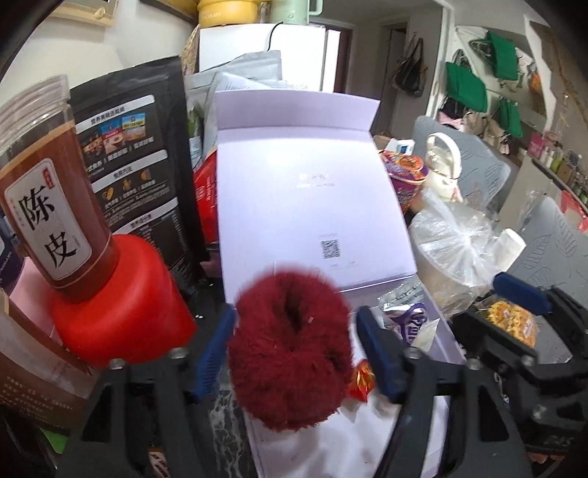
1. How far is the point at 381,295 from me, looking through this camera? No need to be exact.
224 mm.
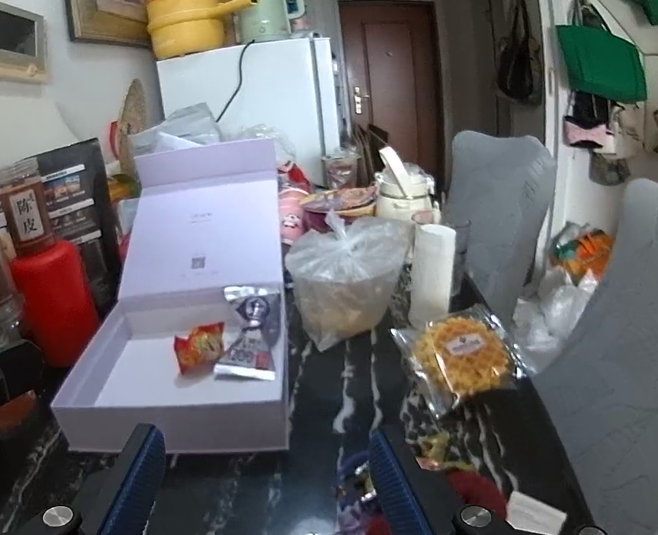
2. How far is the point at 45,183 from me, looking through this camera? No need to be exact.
491 mm.
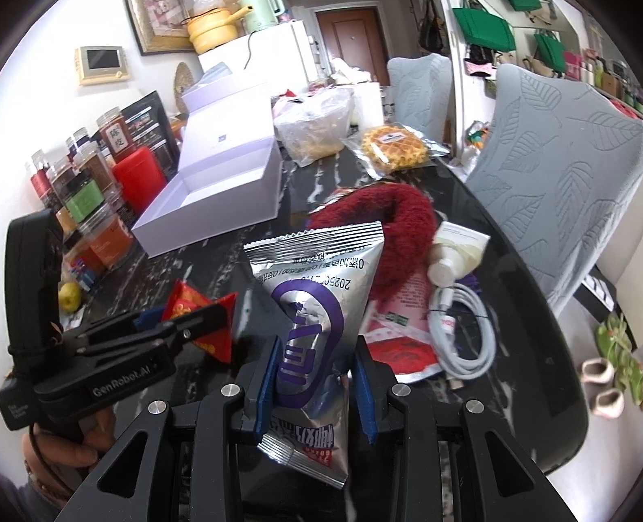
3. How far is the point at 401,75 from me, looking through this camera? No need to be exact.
707 mm.
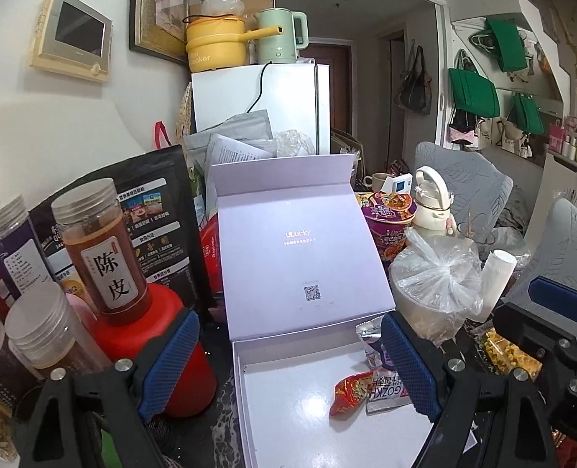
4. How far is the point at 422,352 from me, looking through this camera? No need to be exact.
76 mm.
